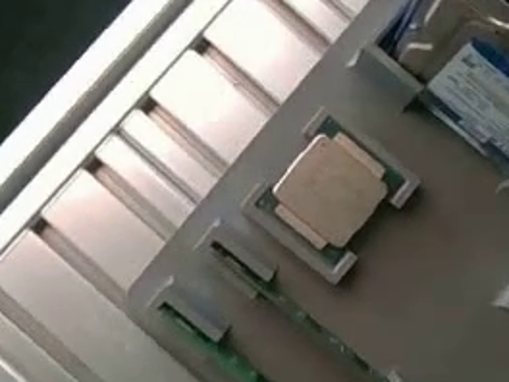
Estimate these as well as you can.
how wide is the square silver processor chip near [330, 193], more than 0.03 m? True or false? true
